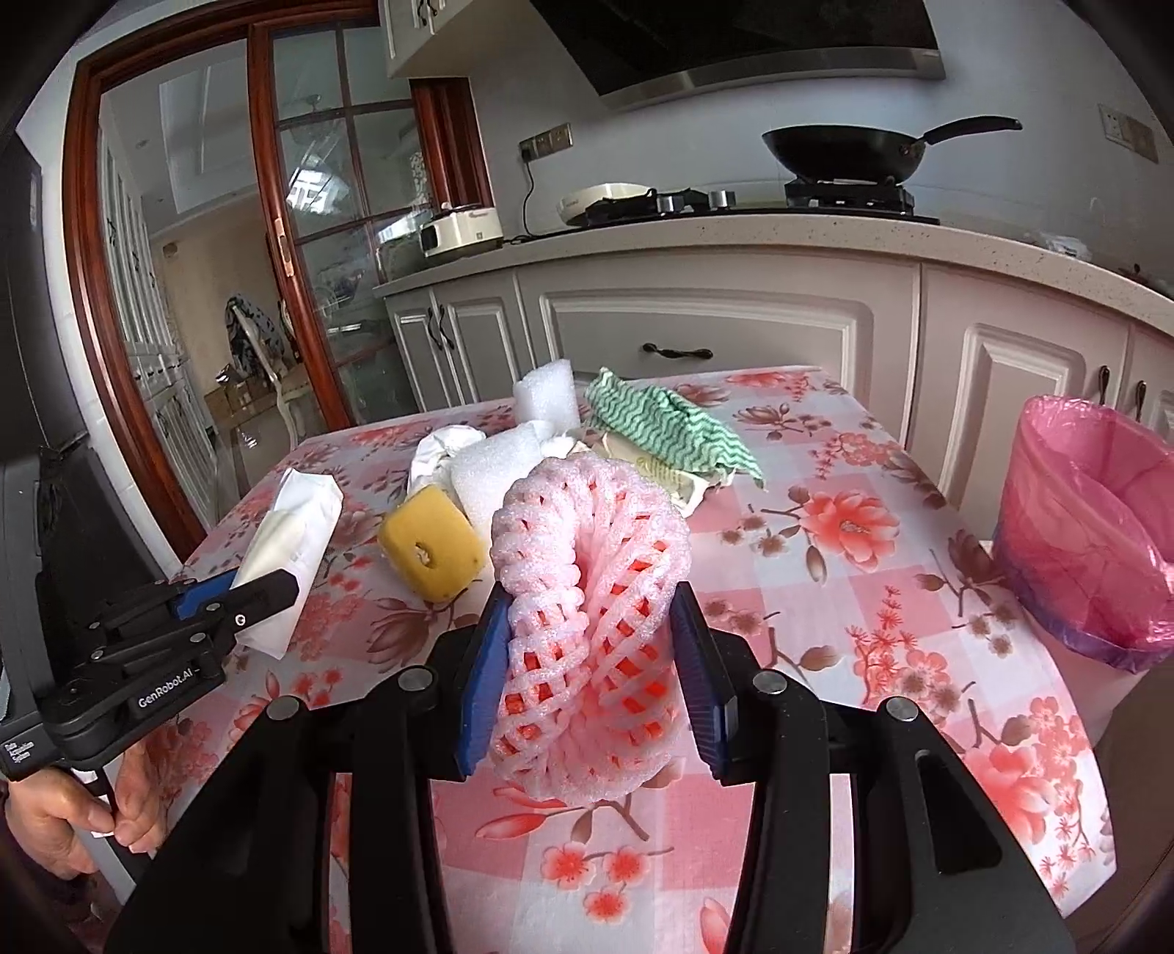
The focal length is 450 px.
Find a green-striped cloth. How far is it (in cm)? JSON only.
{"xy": [654, 415], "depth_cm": 29.8}
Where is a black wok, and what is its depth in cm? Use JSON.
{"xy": [821, 153], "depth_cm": 50.3}
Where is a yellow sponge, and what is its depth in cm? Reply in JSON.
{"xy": [430, 541], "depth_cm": 27.3}
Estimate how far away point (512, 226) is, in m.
1.55
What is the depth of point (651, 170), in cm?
106.0
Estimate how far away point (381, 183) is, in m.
1.33
